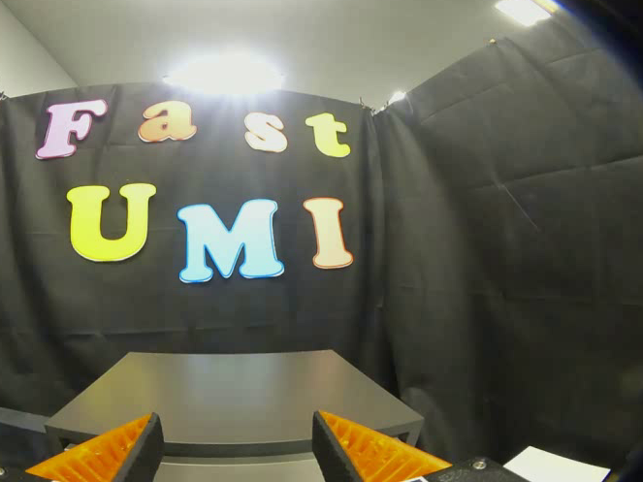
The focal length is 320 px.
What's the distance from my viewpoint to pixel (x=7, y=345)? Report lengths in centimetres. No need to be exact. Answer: 58
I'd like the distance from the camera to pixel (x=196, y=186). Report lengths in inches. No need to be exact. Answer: 41
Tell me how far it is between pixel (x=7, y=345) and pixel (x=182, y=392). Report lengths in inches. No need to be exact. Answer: 35
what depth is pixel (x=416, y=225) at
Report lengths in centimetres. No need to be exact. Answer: 112
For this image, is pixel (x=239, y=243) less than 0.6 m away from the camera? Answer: Nope
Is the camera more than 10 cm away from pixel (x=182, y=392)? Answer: Yep
